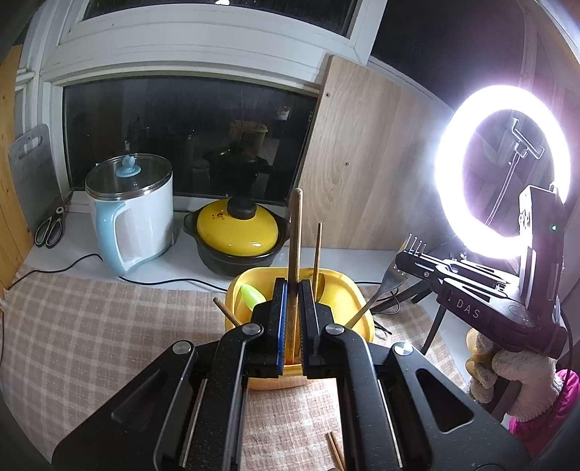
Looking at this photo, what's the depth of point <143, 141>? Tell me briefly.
Approximately 39.0 cm.

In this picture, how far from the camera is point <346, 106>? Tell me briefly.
36.2 cm, roughly.

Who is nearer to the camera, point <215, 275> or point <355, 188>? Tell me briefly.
It looks like point <215, 275> is nearer.

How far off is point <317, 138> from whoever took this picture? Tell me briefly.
Close to 38.5 cm.

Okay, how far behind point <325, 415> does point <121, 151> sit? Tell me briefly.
About 16.1 cm.

